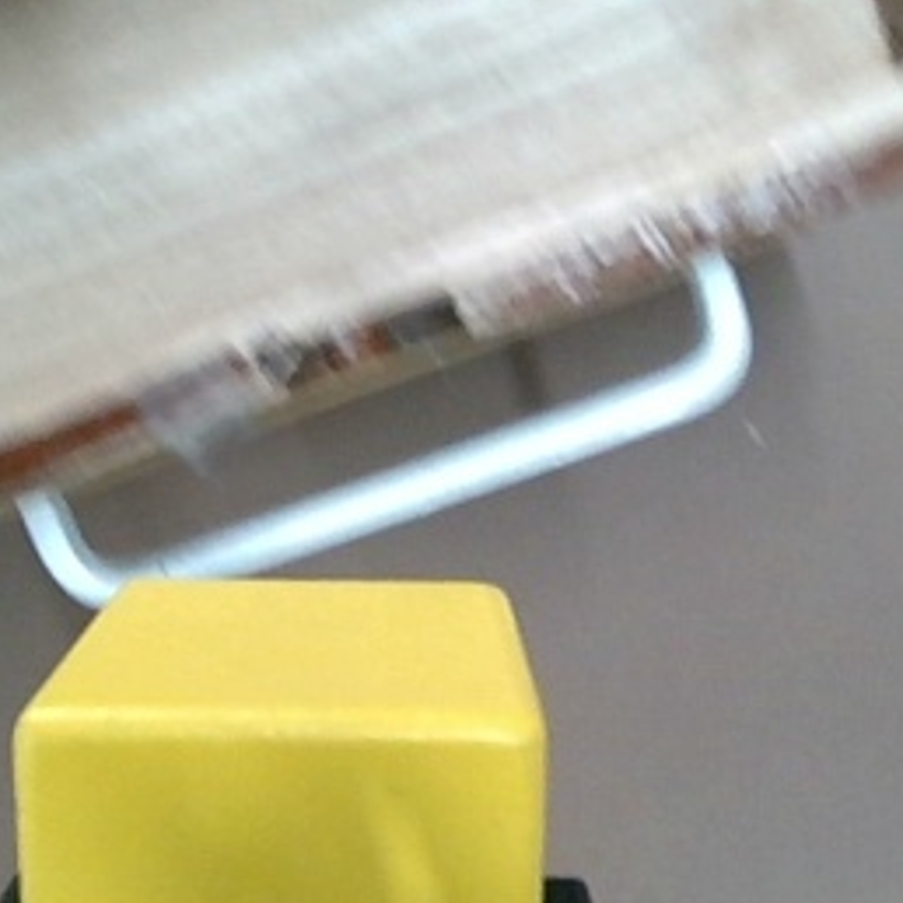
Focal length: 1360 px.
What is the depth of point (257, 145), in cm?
32.6
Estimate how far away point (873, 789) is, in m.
0.46
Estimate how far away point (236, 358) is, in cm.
27.0
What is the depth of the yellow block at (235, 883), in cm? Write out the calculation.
Actual size ≈ 4.8 cm
Edge pixels: (26, 883), (540, 883)
Apparent size = 540 - 26 = 514 px
Depth = focal length * actual size / apparent size = 1360 * 4.8 / 514 = 12.7 cm
